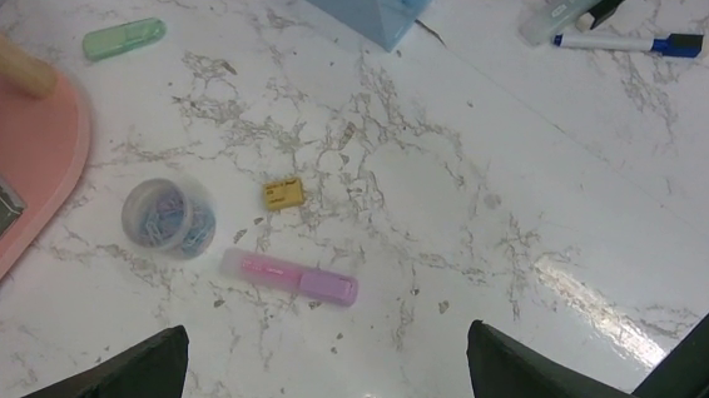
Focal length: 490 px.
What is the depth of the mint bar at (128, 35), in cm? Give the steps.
Real size ≈ 8.6 cm
Edge pixels: (82, 50), (164, 25)
Size in pixels = √((164 − 82)² + (50 − 25)²) = 86 px
Depth = focal length × real size ÷ size in pixels = 490 × 8.6 ÷ 86 = 49.0 cm
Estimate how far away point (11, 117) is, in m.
0.47
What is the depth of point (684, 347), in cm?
35.0
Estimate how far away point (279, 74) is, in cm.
44.7
